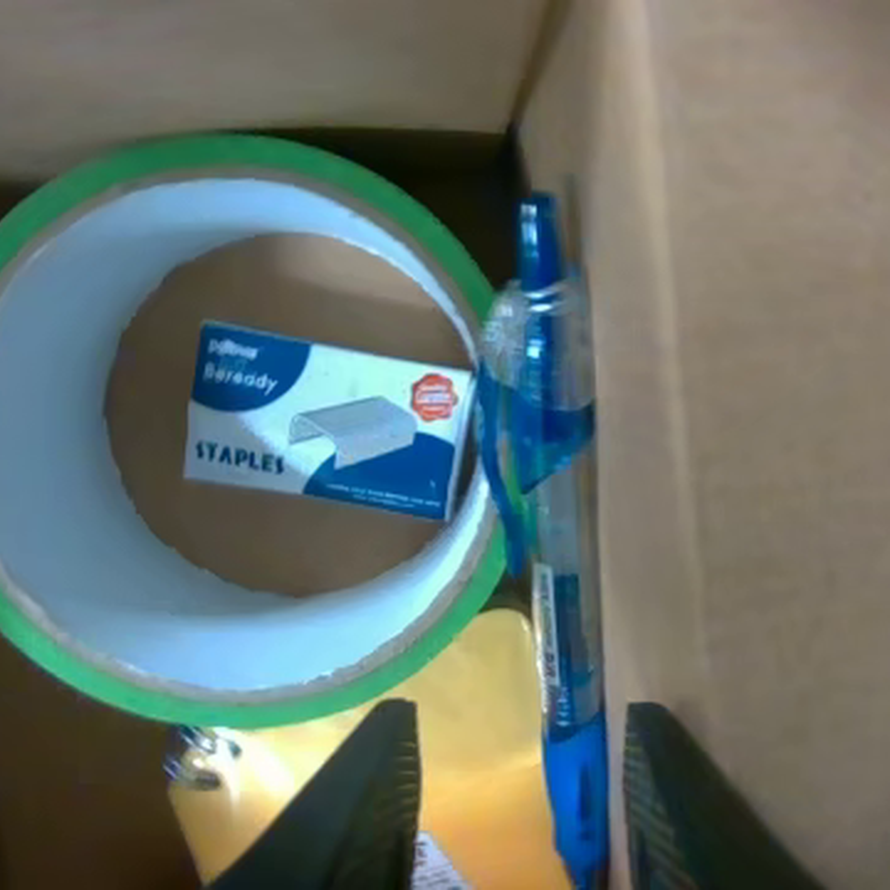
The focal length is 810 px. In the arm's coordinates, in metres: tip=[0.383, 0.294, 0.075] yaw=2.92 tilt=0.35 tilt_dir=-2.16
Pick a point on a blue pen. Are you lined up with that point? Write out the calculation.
Blue pen: at (545, 446)
Spot straight below the gripper: (482, 582)
Error right in the picture ≈ 0.006 m
Error up in the picture ≈ 0.032 m
Picture right, in the arm's axes = (cos(yaw), sin(yaw)) = (cos(2.92), sin(2.92)) = (-0.976, 0.220)
Picture up, in the arm's axes = (-sin(yaw), cos(yaw)) = (-0.220, -0.976)
Move = error right × picture right + error up × picture up = 0.006 × (-0.976, 0.220) + 0.032 × (-0.220, -0.976) = (-0.013, -0.030) m
Target = tip + move = (0.383, 0.294) + (-0.013, -0.030) = (0.370, 0.264) m
Distance to move = √((-0.013)² + (-0.030)²) = 0.033 m
Lined up (within 0.02 m)? 0.033 ≥ 0.02, so no
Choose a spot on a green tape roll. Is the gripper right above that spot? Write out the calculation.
Green tape roll: at (28, 495)
Spot straight below the gripper: (482, 582)
Error right in the picture ≈ -0.074 m
Error up in the picture ≈ 0.022 m
Picture right, in the arm's axes = (cos(yaw), sin(yaw)) = (cos(2.92), sin(2.92)) = (-0.976, 0.220)
Picture up, in the arm's axes = (-sin(yaw), cos(yaw)) = (-0.220, -0.976)
Move = error right × picture right + error up × picture up = -0.074 × (-0.976, 0.220) + 0.022 × (-0.220, -0.976) = (0.067, -0.038) m
Target = tip + move = (0.383, 0.294) + (0.067, -0.038) = (0.450, 0.256) m
Distance to move = √(0.067² + (-0.038)²) = 0.077 m
Lined up (within 0.02 m)? 0.077 ≥ 0.02, so no
